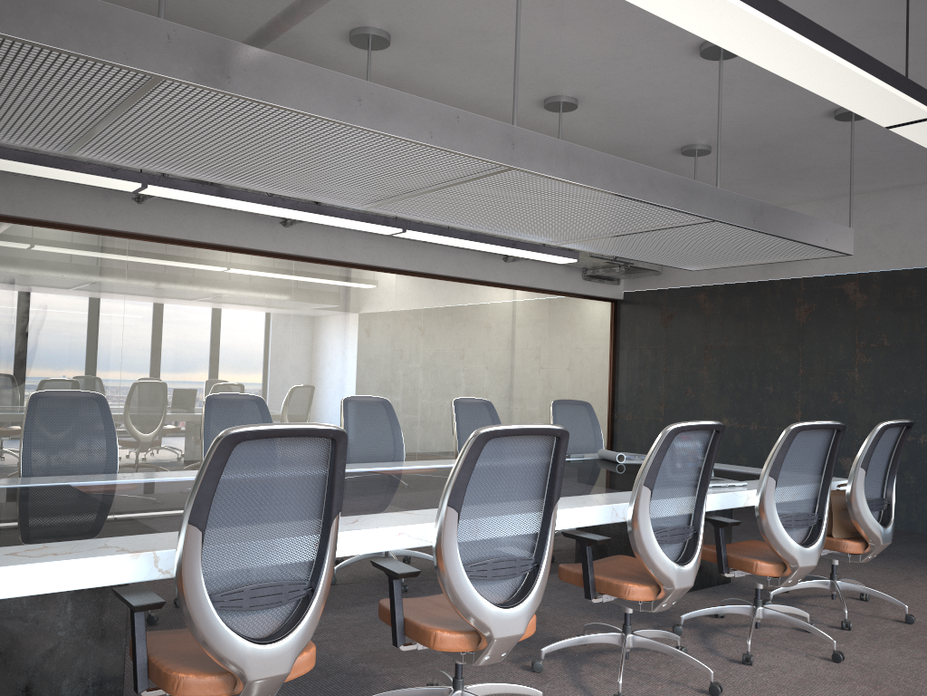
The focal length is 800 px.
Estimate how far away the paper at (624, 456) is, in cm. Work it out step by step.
Edge pixels: (596, 453), (644, 460)
Real span ≈ 35.2 cm
Span in pixels = sqrt((644 - 596)^2 + (460 - 453)^2) = 49 px
Distance = focal length * real span / span in pixels = 800 * 35.2 / 49 = 574.7 cm
